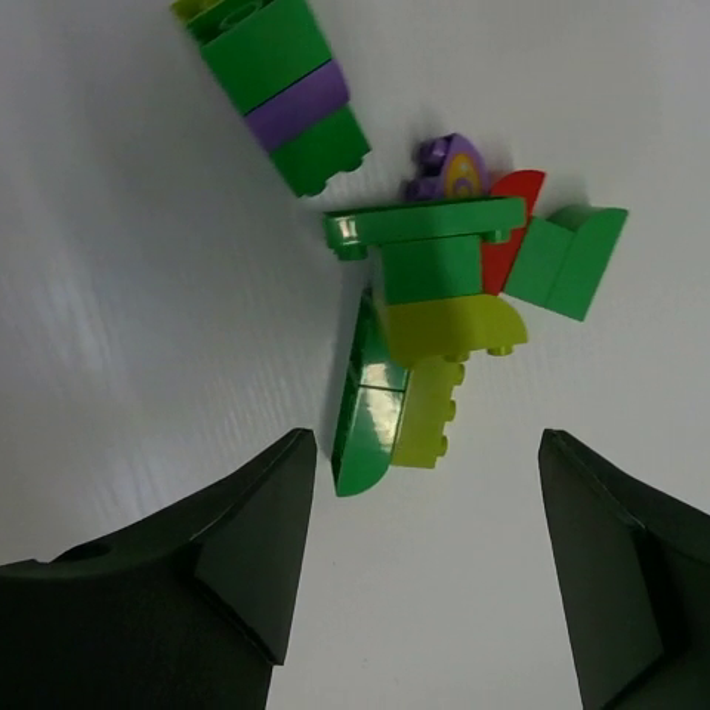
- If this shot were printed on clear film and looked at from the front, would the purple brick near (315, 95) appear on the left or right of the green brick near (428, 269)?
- left
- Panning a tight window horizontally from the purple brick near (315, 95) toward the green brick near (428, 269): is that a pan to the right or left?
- right
